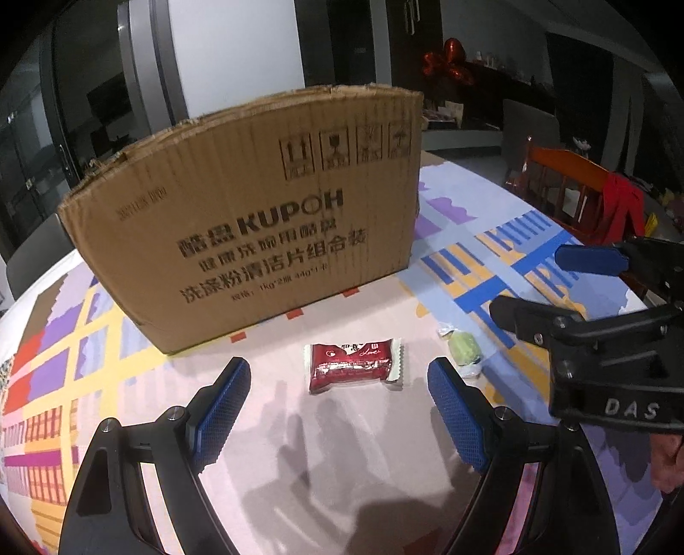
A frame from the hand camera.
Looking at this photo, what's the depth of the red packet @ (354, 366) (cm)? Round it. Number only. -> 16
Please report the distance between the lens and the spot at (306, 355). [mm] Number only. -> 176
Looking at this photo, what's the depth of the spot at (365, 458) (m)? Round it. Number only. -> 0.13
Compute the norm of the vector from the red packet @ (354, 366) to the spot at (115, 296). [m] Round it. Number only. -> 0.17
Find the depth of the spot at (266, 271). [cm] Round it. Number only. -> 17
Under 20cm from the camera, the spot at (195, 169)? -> yep
